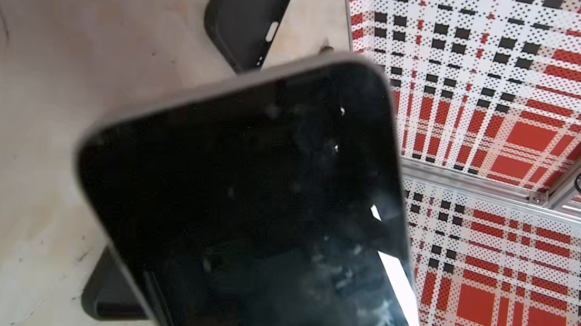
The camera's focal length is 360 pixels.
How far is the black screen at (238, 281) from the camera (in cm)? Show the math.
Actual size: about 7.1 cm
Opposite edges: (140, 302), (409, 245)
Size in pixels = sqrt((409 - 140)^2 + (302 - 245)^2) = 275 px
Depth = focal length * actual size / size in pixels = 360 * 7.1 / 275 = 9.3 cm
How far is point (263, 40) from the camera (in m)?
0.313
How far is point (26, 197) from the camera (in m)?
0.157
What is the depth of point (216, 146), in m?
0.076
